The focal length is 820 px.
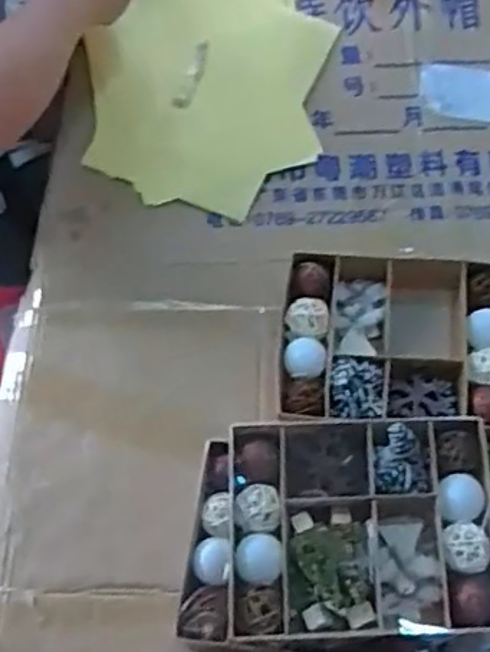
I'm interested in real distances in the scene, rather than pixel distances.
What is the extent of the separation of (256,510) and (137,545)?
0.418 feet

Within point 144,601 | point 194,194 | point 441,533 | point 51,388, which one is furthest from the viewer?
point 194,194

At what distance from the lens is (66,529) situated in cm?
71.2

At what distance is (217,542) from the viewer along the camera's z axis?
0.676 meters

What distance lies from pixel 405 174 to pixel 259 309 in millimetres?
222

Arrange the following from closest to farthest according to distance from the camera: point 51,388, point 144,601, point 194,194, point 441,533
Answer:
1. point 441,533
2. point 144,601
3. point 51,388
4. point 194,194

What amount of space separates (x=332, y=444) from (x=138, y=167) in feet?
1.284

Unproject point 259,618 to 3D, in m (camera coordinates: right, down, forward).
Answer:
(0.011, 0.217, 0.610)

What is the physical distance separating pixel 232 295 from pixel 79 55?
0.338 meters

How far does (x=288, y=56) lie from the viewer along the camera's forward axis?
3.053ft

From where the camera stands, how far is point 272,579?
0.624m

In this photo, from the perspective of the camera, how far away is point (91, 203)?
87.3 cm

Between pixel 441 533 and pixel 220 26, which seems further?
pixel 220 26

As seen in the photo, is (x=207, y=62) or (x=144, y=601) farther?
(x=207, y=62)

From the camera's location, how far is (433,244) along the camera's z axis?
2.757ft

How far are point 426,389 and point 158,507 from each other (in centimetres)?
25.8

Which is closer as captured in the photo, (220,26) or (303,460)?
(303,460)

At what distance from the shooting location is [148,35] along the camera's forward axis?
0.930 m

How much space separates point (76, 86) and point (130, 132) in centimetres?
9.0

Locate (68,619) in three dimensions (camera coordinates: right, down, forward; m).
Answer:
(-0.148, 0.246, 0.698)

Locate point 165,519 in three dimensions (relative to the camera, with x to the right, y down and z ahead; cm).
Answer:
(-6.7, 16.5, 70.5)

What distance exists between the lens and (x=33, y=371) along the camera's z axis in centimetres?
79.7

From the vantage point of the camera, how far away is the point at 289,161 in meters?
0.878
